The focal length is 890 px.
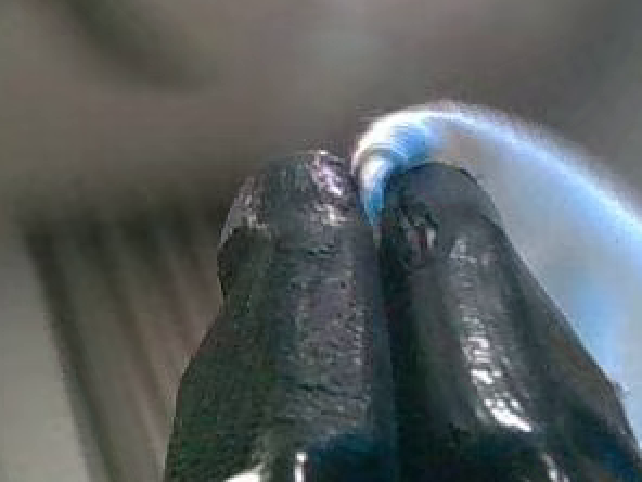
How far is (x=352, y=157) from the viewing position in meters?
0.093

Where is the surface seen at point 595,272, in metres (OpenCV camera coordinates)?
(0.035, 0.004, 0.116)

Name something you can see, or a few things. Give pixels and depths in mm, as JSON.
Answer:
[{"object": "light blue garment", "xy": [612, 272], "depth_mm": 117}]

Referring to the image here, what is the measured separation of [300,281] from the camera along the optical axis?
70 mm

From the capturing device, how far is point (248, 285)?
7.2 centimetres

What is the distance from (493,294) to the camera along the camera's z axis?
0.069 metres

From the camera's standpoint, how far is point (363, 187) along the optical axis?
0.087 metres

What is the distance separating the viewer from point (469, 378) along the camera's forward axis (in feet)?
0.208

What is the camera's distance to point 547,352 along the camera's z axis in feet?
0.215

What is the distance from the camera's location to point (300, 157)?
8.8cm
